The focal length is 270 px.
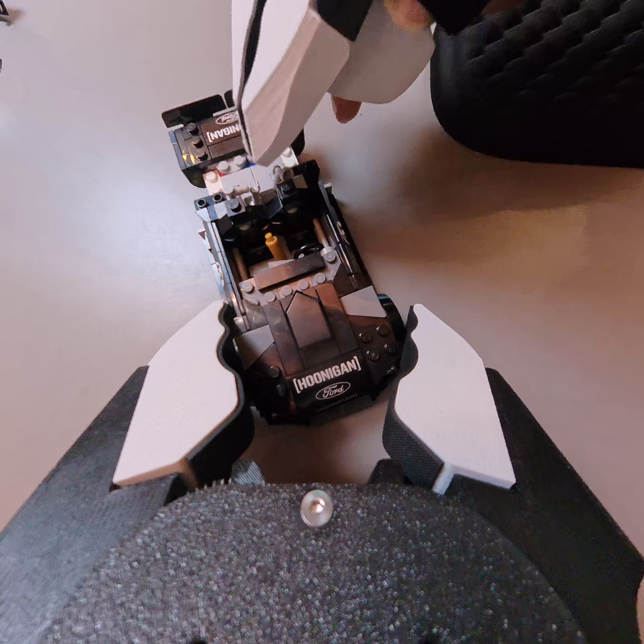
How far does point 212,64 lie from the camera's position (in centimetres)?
17.9

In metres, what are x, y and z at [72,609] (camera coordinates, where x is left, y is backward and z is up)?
(0.035, -0.038, -0.040)

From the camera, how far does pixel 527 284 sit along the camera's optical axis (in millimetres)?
146

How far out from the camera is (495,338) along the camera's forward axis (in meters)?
0.14

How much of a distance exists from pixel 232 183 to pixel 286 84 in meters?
0.06

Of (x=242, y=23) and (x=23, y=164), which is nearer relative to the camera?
(x=242, y=23)

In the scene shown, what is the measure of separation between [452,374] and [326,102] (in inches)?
7.17

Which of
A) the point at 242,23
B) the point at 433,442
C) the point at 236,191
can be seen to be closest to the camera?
the point at 433,442

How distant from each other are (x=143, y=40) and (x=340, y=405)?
272mm

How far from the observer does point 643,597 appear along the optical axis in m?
0.12

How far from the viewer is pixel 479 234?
5.98 inches

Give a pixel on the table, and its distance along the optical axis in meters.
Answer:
(488, 278), 0.147 meters

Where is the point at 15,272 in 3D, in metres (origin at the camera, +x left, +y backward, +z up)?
(0.174, -0.154, 0.028)

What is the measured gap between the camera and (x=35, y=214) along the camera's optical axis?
16.1 cm

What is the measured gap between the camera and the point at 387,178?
16.0 centimetres

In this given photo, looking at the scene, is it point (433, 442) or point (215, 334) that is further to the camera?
point (215, 334)

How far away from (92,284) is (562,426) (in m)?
0.26

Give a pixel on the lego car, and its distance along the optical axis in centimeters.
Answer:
(300, 313), 11.4 centimeters

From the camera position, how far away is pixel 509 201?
6.11 inches
